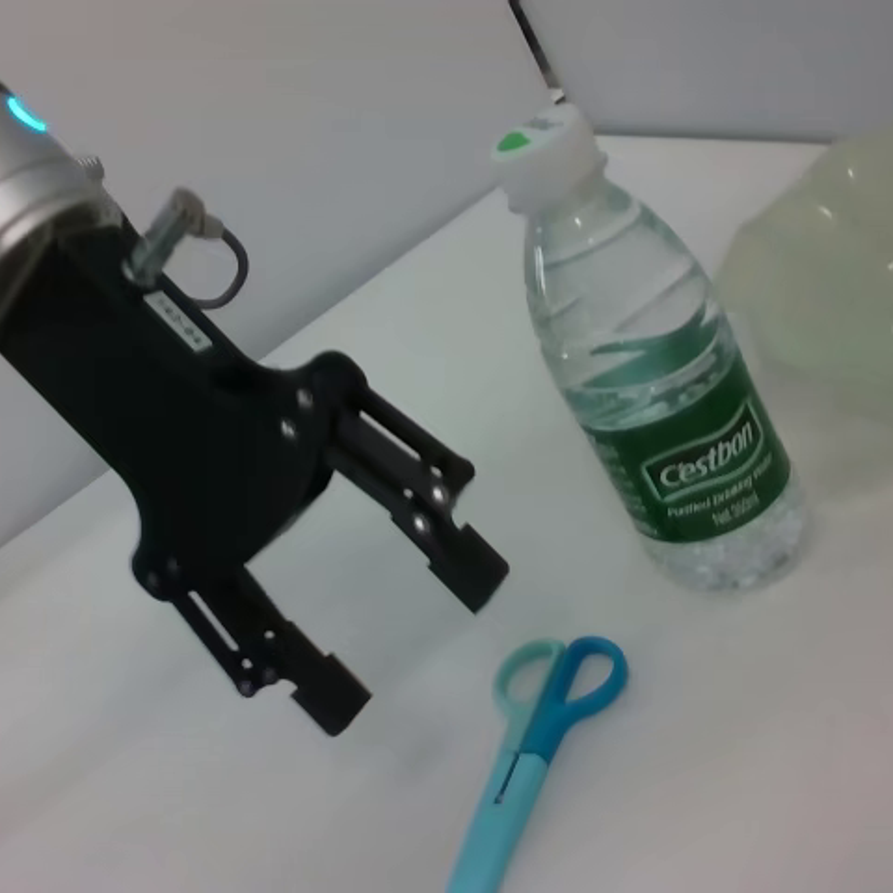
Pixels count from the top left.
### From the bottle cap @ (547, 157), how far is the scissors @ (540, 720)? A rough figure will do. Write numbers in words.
nineteen centimetres

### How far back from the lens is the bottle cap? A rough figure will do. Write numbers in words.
thirty-four centimetres

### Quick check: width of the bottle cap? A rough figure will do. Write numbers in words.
three centimetres

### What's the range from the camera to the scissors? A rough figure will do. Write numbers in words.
forty centimetres

